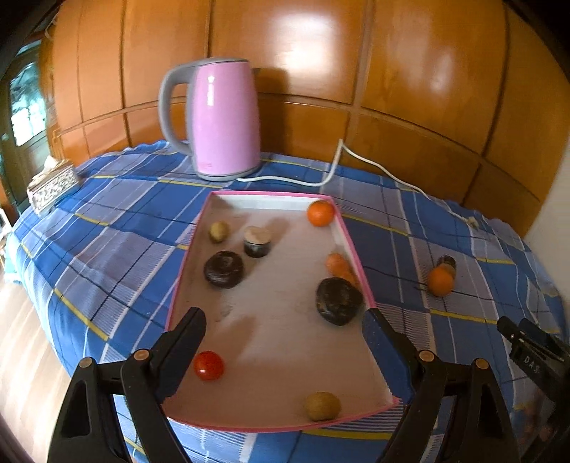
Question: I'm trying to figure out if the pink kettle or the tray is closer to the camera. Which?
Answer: tray

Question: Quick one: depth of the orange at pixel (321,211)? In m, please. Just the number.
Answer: 0.295

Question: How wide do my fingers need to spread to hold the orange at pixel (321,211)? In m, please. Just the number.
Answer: 0.038

